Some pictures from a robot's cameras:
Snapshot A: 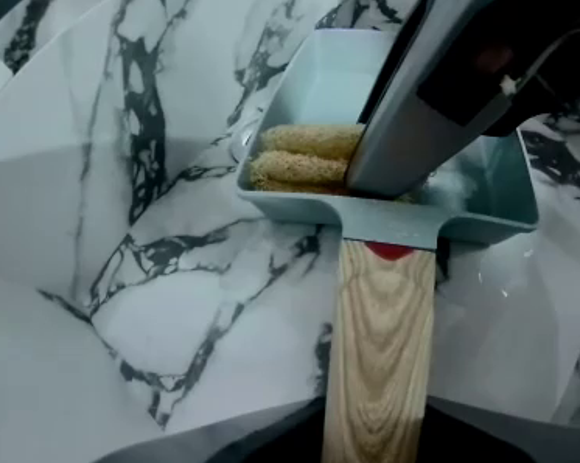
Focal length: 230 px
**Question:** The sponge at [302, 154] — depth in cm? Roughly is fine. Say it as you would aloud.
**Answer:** twelve centimetres

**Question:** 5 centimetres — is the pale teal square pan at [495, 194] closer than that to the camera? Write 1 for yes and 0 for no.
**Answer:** 0

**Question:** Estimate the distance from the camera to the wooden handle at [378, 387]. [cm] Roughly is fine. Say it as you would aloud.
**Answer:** six centimetres

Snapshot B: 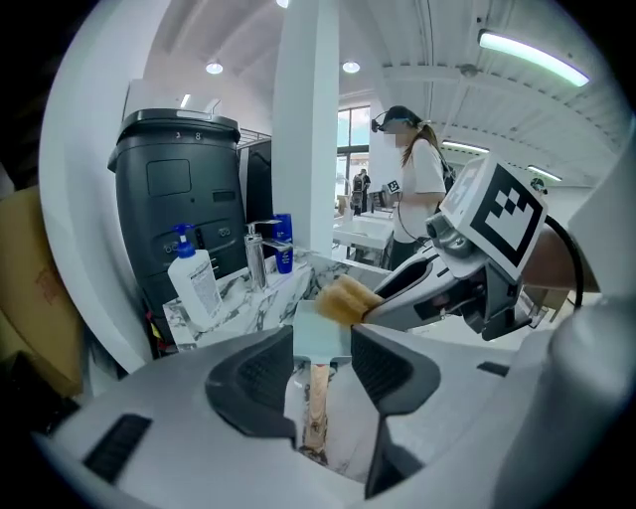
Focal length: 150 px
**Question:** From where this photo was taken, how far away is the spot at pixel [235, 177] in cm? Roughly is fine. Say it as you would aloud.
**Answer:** sixty centimetres

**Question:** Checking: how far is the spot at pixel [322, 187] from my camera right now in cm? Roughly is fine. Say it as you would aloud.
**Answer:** sixty-two centimetres

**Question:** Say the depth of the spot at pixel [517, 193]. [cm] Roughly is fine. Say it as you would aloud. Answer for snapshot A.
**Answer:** ten centimetres

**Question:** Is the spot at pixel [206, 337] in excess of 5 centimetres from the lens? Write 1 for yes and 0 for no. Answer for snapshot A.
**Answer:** 1

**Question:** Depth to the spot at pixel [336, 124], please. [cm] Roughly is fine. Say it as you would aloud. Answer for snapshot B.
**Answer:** fifty-nine centimetres

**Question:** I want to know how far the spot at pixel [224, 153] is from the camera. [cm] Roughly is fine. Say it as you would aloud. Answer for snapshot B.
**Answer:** fifty-two centimetres

